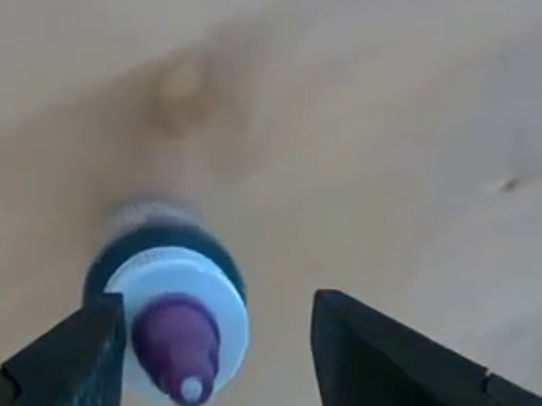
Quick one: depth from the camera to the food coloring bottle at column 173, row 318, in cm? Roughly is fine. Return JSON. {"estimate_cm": 10}
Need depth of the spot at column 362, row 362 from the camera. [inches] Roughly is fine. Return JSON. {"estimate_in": 3}
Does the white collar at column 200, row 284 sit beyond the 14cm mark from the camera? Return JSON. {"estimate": false}
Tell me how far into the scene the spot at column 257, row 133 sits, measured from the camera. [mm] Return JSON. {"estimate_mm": 202}
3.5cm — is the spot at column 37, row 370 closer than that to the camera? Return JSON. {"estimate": false}
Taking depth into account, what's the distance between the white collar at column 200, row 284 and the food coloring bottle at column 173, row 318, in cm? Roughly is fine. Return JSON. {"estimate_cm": 1}
